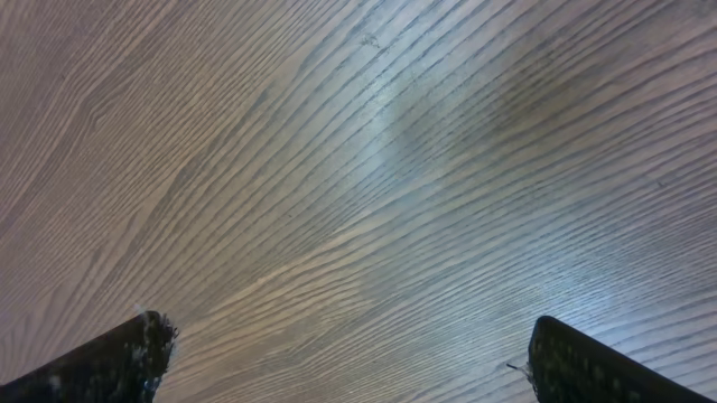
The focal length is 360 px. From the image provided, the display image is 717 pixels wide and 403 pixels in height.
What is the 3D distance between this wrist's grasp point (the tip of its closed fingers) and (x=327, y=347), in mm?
267

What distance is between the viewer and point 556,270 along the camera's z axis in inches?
10.18

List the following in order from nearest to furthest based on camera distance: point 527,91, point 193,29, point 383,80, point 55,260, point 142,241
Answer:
point 527,91 → point 383,80 → point 193,29 → point 142,241 → point 55,260

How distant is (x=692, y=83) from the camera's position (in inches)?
8.00

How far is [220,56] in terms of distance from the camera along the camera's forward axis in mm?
273

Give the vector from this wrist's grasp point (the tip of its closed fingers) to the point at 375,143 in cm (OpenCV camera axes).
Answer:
(1.5, -7.5, 16.8)

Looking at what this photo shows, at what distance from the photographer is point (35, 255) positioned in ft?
1.353

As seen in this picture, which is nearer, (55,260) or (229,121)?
(229,121)

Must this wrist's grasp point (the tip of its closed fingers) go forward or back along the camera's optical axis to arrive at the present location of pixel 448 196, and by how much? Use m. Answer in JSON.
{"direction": "forward", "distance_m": 0.167}

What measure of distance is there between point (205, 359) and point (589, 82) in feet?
1.401

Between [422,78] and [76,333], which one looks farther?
[76,333]

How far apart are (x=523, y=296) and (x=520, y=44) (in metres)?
0.177

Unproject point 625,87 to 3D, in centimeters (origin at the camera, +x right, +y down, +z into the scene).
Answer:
(15.9, -6.6, 21.2)

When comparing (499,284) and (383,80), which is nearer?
(383,80)

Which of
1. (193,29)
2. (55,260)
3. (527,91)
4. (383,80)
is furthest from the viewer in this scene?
(55,260)

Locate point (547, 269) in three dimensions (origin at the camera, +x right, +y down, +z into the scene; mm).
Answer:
(138, 50, 260)

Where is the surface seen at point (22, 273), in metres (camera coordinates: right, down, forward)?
(-0.396, 0.088, 0.429)

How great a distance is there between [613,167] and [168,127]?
0.333 m

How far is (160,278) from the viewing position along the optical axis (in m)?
0.369

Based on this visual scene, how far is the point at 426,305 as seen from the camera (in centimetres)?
29.6

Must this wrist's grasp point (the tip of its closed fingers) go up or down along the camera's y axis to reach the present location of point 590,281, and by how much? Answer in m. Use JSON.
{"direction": "down", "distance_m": 0.023}

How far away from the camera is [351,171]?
276 millimetres

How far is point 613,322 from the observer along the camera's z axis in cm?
26.0

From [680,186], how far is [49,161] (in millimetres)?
522

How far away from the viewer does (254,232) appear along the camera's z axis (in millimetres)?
318

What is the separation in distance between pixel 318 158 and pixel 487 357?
21.3cm

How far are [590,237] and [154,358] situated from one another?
0.860 ft
